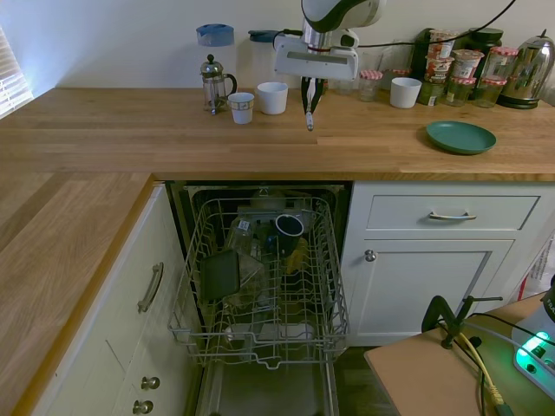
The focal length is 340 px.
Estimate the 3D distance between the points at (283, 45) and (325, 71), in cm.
11.4
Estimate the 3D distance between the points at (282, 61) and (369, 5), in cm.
22.9
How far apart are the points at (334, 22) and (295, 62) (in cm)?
19.9
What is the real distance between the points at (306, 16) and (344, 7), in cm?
7.7
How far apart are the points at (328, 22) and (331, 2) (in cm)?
3.2
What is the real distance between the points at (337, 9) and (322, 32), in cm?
5.8
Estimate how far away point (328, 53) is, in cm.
77.0
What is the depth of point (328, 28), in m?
0.61
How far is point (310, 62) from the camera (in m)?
0.79
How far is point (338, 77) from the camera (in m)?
0.80
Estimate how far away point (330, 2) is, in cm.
57.3
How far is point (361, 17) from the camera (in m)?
0.63
